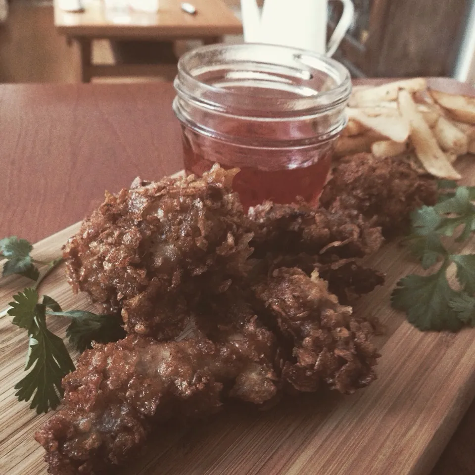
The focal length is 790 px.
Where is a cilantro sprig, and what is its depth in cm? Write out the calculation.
Pixel: (40, 353)
Endpoints: (30, 288), (47, 411)
Size in pixels = √((47 - 30)² + (411 - 288)²) = 124 px
Actual size ≈ 4.1 cm
Distance from the camera = focal length × actual size / size in pixels = 790 × 4.1 / 124 = 26.1 cm
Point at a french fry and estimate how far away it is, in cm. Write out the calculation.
Pixel: (424, 140)
Endpoints: (399, 91), (448, 178)
Size in pixels = √((448 - 399)² + (178 - 91)²) = 100 px
Actual size ≈ 4.8 cm
Distance from the camera = focal length × actual size / size in pixels = 790 × 4.8 / 100 = 37.9 cm
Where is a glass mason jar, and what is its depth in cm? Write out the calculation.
Pixel: (262, 118)
Endpoints: (176, 79), (333, 147)
Size in pixels = √((333 - 176)² + (147 - 79)²) = 171 px
Actual size ≈ 6.9 cm
Distance from the camera = focal length × actual size / size in pixels = 790 × 6.9 / 171 = 31.9 cm
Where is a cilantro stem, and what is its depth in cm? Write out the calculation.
Pixel: (48, 271)
Endpoints: (34, 287), (60, 257)
Size in pixels = √((60 - 34)² + (287 - 257)²) = 40 px
Actual size ≈ 1.5 cm
Distance from the camera = focal length × actual size / size in pixels = 790 × 1.5 / 40 = 29.6 cm
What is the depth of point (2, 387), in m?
0.261
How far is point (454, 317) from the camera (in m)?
0.287
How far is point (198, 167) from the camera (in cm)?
32.9
